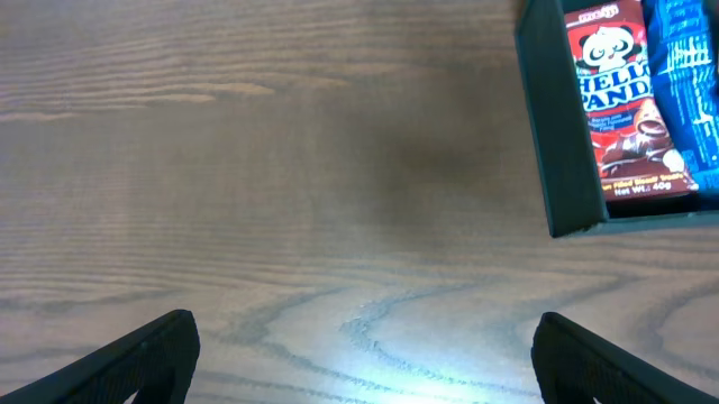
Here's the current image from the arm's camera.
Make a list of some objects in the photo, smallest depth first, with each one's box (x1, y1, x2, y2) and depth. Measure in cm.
1. red Hello Panda packet: [565, 0, 698, 202]; 22.7 cm
2. blue snack packet: [643, 0, 719, 195]; 22.9 cm
3. dark green box: [516, 0, 719, 237]; 23.4 cm

